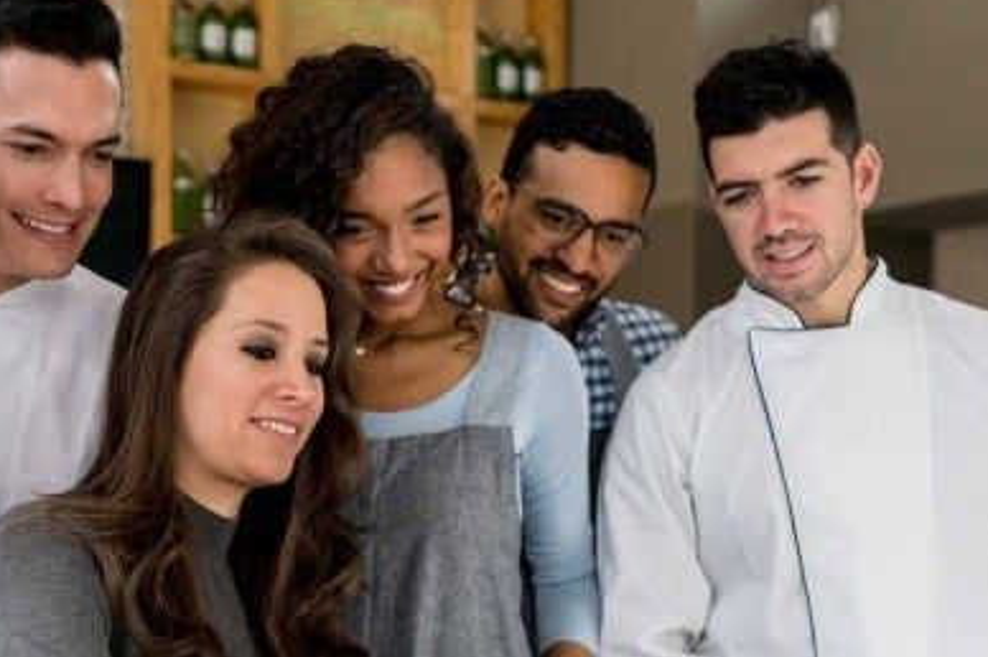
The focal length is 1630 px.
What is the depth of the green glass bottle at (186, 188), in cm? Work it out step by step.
Opposite edges: (179, 152), (179, 234)
Real size ≈ 24.7 cm
Apparent size = 234 - 152 = 82 px
Distance from the camera = focal length · real size / apparent size = 1630 · 24.7 / 82 = 491.0 cm
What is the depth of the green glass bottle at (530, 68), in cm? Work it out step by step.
Opposite edges: (529, 35), (532, 100)
Real size ≈ 22.2 cm
Apparent size = √((532 - 529)² + (100 - 35)²) = 65 px
Distance from the camera = focal length · real size / apparent size = 1630 · 22.2 / 65 = 556.7 cm
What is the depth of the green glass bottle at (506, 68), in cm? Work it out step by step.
Opposite edges: (506, 37), (506, 100)
Real size ≈ 20.9 cm
Apparent size = 100 - 37 = 63 px
Distance from the camera = focal length · real size / apparent size = 1630 · 20.9 / 63 = 540.7 cm
